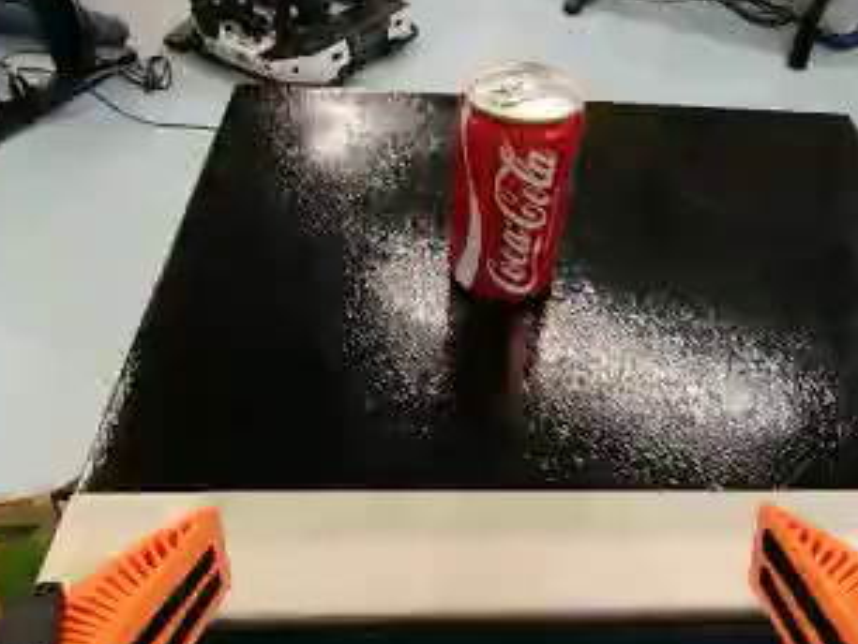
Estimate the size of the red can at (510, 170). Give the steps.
Actual span ≈ 11.1 cm
Edges: (486, 296), (531, 64)
Apparent span = sqrt((531 - 486)^2 + (296 - 64)^2) = 236 px
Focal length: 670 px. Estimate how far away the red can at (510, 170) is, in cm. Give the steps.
Depth = focal length * actual span / apparent span = 670 * 11.1 / 236 = 31.5 cm
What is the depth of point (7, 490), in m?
1.130
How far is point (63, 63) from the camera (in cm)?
186.6
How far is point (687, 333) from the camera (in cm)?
34.8
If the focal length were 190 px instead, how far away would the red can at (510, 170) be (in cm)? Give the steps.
Depth = focal length * actual span / apparent span = 190 * 11.1 / 236 = 8.9 cm
